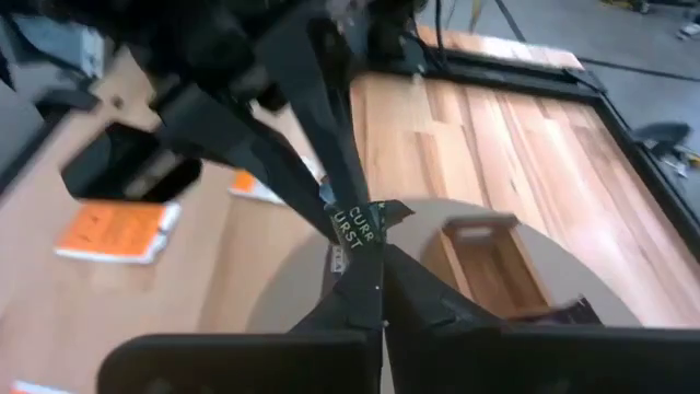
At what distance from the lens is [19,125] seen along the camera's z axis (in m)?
0.368

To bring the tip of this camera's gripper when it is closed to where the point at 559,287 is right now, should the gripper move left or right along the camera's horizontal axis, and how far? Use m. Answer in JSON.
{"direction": "right", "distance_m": 0.200}

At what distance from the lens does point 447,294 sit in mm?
72

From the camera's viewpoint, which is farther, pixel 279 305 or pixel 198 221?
pixel 198 221

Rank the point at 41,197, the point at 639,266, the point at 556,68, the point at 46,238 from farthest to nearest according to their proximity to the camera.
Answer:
the point at 556,68
the point at 639,266
the point at 41,197
the point at 46,238

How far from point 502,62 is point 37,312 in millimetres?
661

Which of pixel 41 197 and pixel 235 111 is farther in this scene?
pixel 41 197

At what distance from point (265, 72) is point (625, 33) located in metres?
4.032

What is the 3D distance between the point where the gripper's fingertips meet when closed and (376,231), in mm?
18

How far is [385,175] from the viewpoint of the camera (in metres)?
0.409

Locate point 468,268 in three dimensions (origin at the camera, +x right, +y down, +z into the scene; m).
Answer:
(0.115, 0.067, 0.338)

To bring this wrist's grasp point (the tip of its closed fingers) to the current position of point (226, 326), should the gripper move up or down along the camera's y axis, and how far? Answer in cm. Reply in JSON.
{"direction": "down", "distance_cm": 8.2}

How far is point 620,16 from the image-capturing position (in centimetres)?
328.2

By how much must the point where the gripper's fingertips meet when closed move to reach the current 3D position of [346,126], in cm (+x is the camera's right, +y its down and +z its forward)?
(-1.1, -4.8, 3.5)

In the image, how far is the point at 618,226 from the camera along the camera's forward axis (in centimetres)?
42.0

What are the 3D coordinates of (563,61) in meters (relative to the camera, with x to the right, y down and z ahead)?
(0.393, -0.249, 0.640)

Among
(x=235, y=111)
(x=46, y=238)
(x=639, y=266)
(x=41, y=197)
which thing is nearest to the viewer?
(x=235, y=111)

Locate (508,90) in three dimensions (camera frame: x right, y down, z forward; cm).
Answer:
(25.7, -17.3, 56.6)

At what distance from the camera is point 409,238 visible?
1.171 ft

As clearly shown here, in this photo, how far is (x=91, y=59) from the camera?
0.435 meters

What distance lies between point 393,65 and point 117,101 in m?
0.366

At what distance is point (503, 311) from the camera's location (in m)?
0.316

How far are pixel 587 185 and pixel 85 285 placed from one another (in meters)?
0.556

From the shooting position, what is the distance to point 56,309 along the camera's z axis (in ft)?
0.875

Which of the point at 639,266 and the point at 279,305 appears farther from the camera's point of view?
the point at 639,266

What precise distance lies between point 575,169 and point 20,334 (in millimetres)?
600

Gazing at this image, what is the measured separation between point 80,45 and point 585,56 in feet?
10.481
